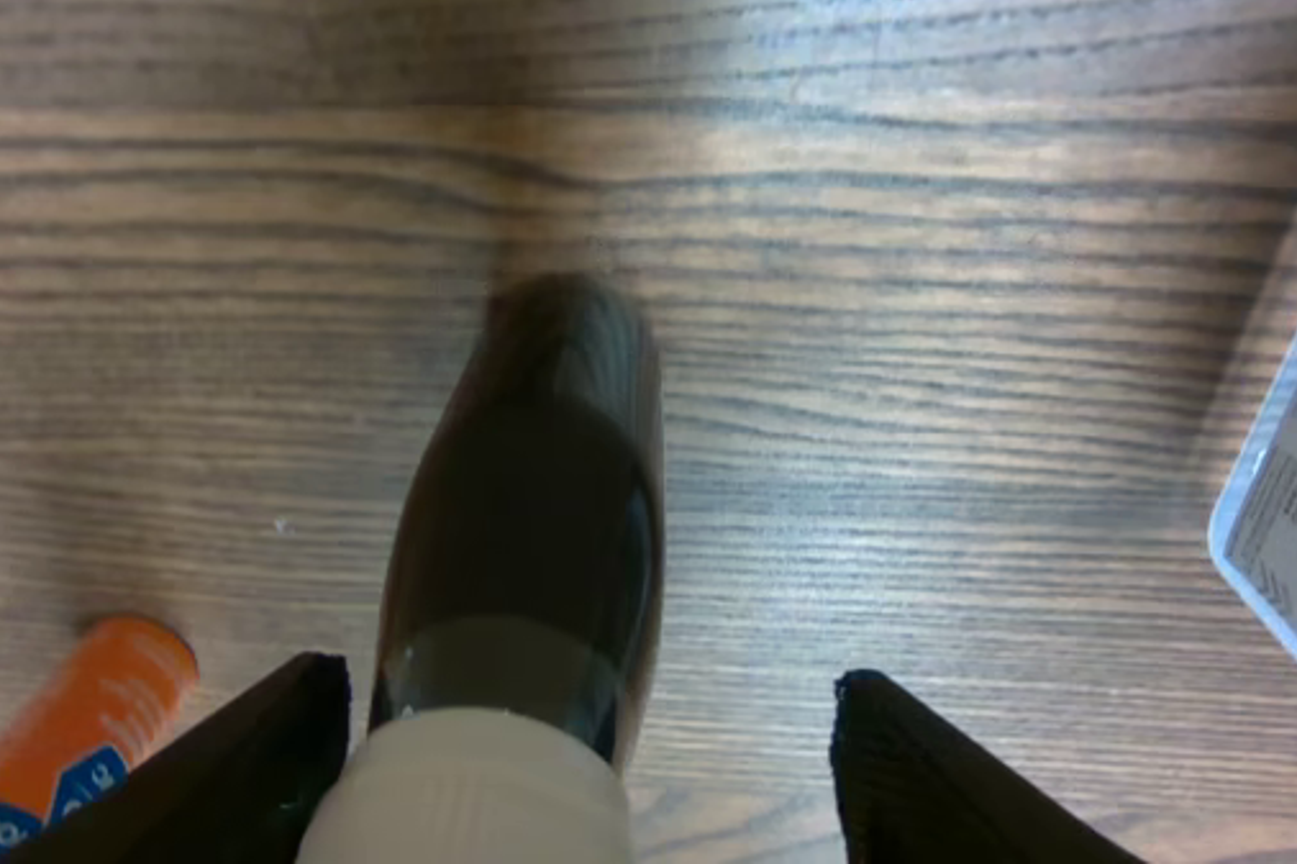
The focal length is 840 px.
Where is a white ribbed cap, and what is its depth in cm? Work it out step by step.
Pixel: (472, 785)
Edge pixels: (337, 785), (621, 785)
Size in the image = 621 - 337 = 284 px
True size ≈ 2.3 cm
Depth = focal length * true size / size in the image = 840 * 2.3 / 284 = 6.8 cm
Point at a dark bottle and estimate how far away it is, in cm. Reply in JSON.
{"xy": [524, 585], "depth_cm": 8.4}
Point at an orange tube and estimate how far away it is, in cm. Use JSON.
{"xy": [85, 731], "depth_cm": 16.6}
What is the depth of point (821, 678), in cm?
18.6
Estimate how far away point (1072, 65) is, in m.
0.128
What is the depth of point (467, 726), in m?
0.066
